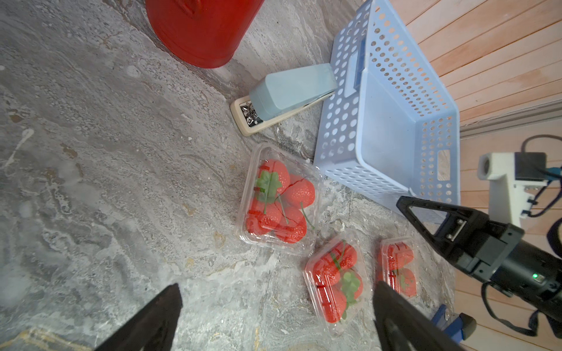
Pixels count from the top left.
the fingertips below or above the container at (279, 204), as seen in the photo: below
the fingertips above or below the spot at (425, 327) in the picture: above
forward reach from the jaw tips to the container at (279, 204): 11 cm
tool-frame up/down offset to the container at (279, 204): down by 3 cm
